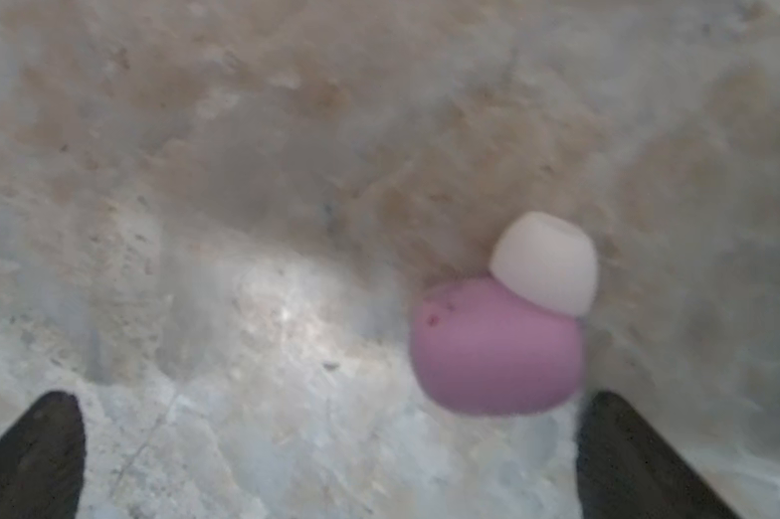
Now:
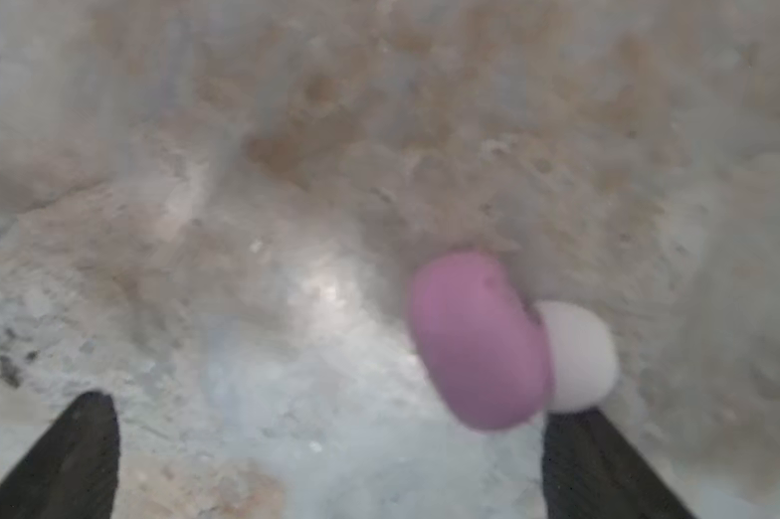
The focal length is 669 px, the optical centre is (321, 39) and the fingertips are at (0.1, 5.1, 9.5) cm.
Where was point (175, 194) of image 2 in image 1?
out of view
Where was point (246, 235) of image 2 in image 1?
out of view
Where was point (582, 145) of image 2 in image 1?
[30, 166]
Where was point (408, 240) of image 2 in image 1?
out of view
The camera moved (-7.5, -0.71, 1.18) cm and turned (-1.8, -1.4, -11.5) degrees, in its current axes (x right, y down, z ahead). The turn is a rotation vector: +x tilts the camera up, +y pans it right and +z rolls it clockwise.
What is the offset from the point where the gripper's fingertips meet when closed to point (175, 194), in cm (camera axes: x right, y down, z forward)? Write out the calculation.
Match in image 1: out of view, so can't triangulate
Depth by eye ≈ 9.9 cm
Right of the camera ≈ -2.1 cm
Down from the camera ≈ 2.1 cm
From the fingertips = (right, down, depth) - fingertips = (-2.1, 2.1, 9.9) - (0.1, 5.1, 9.5) = (-2.2, -3.0, 0.4) cm
Is that point where the fingertips would close? no
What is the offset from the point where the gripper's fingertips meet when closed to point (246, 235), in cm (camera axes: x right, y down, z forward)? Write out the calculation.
Match in image 1: out of view, so can't triangulate
Depth by eye ≈ 9.8 cm
Right of the camera ≈ -1.1 cm
Down from the camera ≈ 2.7 cm
From the fingertips = (right, down, depth) - fingertips = (-1.1, 2.7, 9.8) - (0.1, 5.1, 9.5) = (-1.2, -2.4, 0.3) cm
Is that point where the fingertips would close? no
